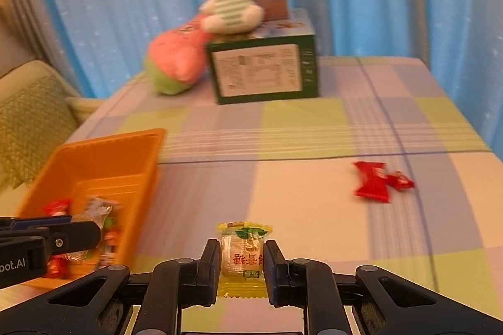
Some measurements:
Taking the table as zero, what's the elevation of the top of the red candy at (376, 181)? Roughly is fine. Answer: About 2 centimeters.
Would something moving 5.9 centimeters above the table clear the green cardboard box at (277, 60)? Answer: No.
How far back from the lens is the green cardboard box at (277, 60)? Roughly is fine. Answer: About 53 centimeters.
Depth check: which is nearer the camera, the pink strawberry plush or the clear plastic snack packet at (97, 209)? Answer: The clear plastic snack packet.
